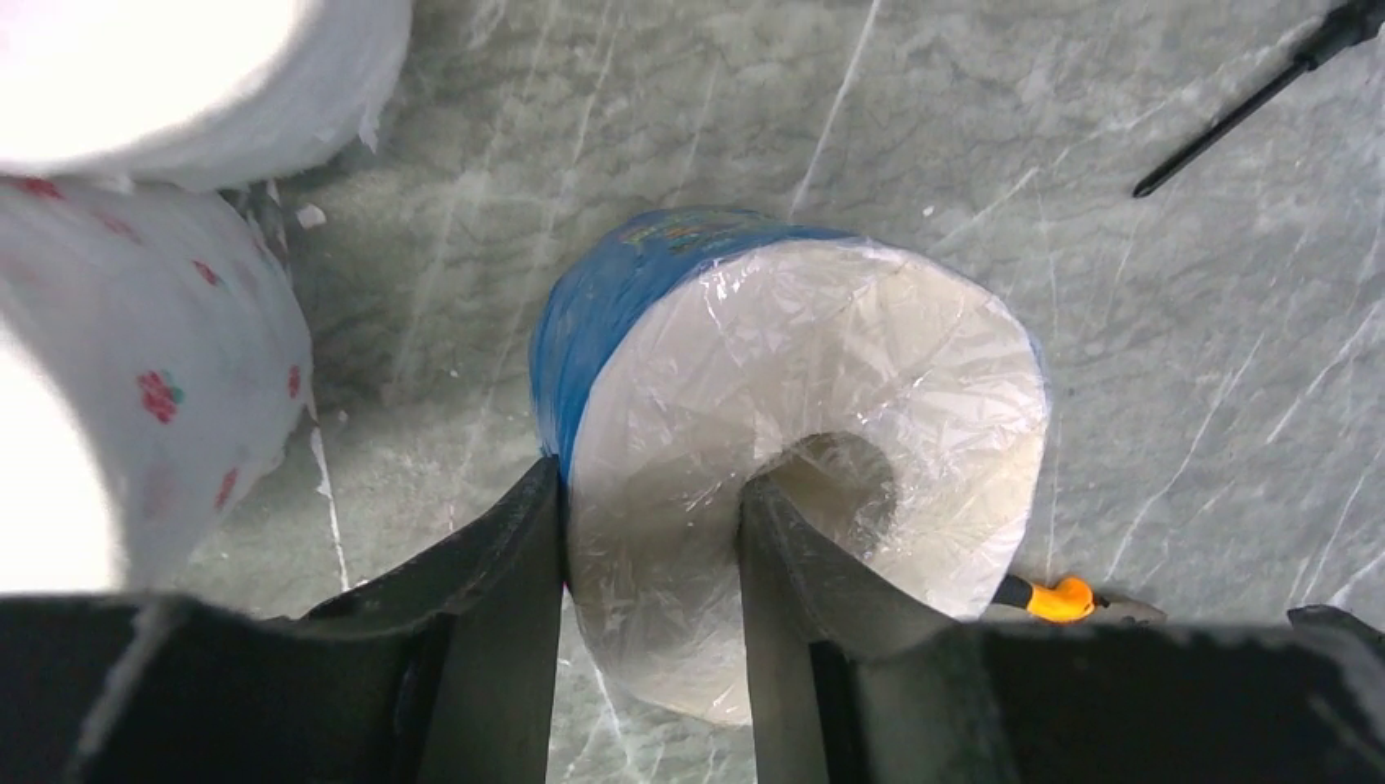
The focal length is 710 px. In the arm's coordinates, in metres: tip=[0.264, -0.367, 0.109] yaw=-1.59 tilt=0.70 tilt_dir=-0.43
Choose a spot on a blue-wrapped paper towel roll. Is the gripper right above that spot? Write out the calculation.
Blue-wrapped paper towel roll: at (801, 443)
Going straight down, the gripper lands at: (661, 479)
Offset right in the image ≈ 0.025 m
Offset up in the image ≈ 0.010 m
Image right, in the arm's axes = (cos(yaw), sin(yaw)) = (cos(-1.59), sin(-1.59)) = (-0.019, -1.000)
Image up, in the arm's axes = (-sin(yaw), cos(yaw)) = (1.000, -0.019)
Move = offset right * image right + offset up * image up = 0.025 * (-0.019, -1.000) + 0.010 * (1.000, -0.019) = (0.010, -0.025) m
Goal = tip + move = (0.264, -0.367) + (0.010, -0.025) = (0.274, -0.392) m
Length of the move = sqrt(0.010^2 + (-0.025)^2) = 0.027 m
Lined up (within 0.02 m)? 0.027 >= 0.02, so no
